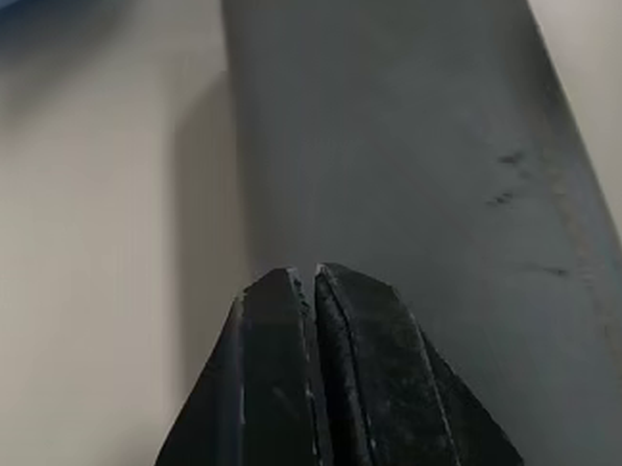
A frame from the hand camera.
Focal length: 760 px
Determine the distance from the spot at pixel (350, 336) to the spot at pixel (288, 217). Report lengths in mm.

About 43 mm

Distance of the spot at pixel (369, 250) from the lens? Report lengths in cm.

About 11.2 cm

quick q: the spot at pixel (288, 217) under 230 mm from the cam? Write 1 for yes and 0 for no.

1

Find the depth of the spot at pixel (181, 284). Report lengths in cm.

About 14.0 cm

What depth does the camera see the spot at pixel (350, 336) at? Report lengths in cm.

About 7.7 cm

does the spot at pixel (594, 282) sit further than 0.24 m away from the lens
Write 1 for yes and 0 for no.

0

